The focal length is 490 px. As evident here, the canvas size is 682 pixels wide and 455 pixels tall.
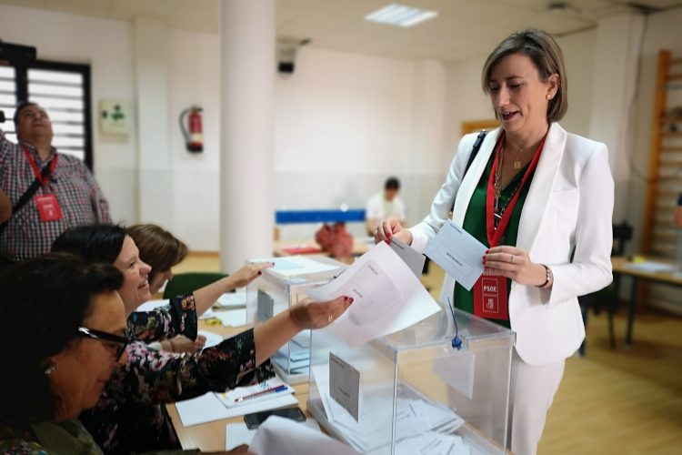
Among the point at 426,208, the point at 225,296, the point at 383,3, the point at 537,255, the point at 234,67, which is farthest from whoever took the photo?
the point at 426,208

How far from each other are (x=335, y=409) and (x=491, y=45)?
20.9 feet

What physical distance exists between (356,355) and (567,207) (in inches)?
24.3

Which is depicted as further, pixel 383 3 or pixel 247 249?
pixel 383 3

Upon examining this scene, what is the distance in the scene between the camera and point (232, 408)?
1332mm

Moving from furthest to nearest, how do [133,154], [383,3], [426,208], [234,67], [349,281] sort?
[426,208], [133,154], [383,3], [234,67], [349,281]

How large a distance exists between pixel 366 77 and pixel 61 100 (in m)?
4.19

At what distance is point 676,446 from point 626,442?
10.0 inches

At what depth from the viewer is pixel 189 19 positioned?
19.2 ft

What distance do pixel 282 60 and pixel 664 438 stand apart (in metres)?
5.98

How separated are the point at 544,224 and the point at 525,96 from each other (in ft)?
1.03

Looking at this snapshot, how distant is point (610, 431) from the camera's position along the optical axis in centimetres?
266

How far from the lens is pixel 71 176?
2.98 meters

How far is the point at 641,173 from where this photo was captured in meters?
5.24

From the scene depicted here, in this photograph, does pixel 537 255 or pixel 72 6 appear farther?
pixel 72 6

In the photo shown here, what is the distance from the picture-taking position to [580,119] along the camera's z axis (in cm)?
592

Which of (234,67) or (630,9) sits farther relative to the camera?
(630,9)

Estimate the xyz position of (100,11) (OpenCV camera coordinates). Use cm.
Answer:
(-275, -247, 560)

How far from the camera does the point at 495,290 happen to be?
1.25 metres

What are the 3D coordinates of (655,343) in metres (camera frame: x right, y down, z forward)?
(2.66, 0.98, 4.14)

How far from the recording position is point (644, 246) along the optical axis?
17.0ft

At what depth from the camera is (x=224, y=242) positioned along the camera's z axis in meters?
3.33

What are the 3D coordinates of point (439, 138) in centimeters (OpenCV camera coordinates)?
(158, -142, 785)
